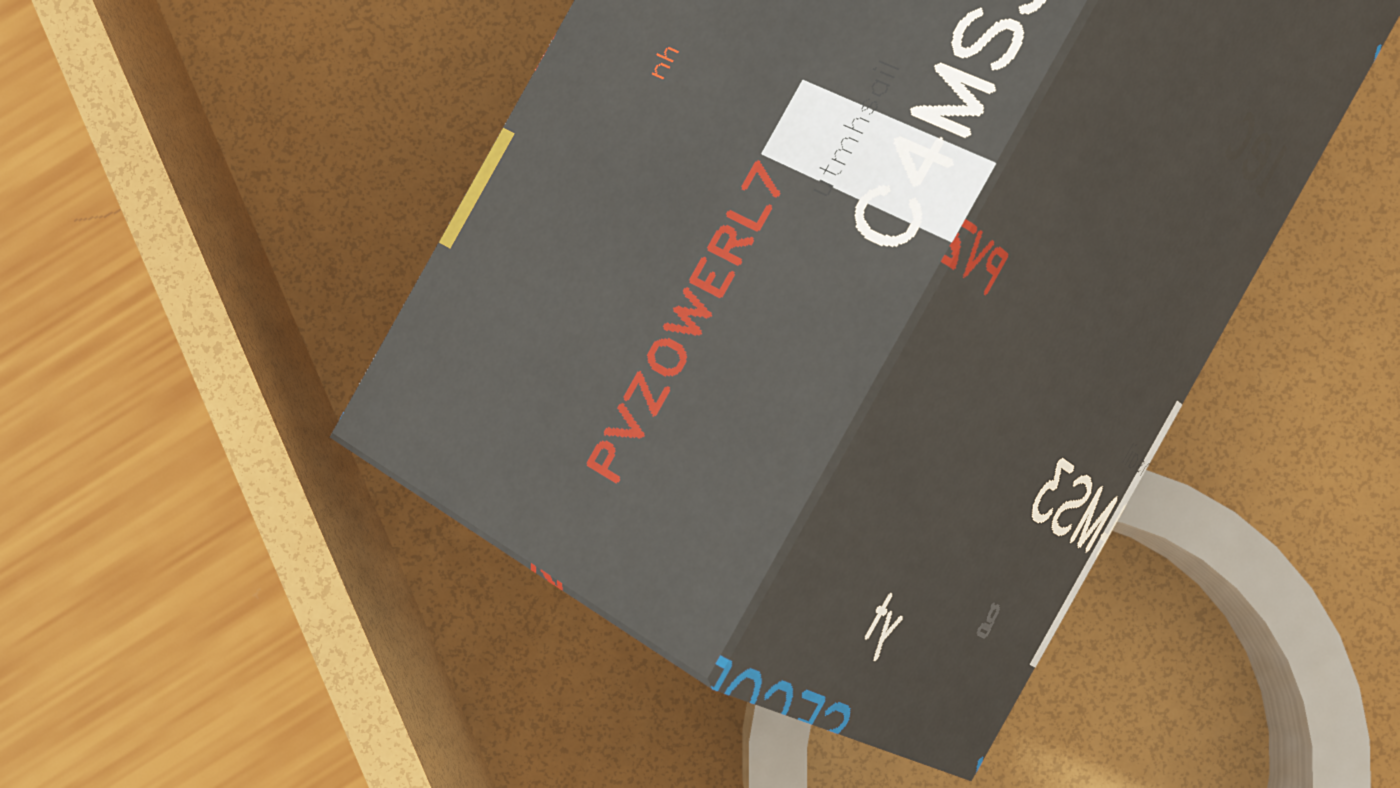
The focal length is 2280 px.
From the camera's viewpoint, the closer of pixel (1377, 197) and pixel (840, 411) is pixel (840, 411).
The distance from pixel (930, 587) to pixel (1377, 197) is 0.131 m.
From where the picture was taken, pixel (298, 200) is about 0.367 m away.
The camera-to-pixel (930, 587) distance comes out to 0.285 m.
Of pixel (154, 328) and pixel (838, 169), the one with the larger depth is pixel (154, 328).
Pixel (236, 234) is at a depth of 0.339 m.
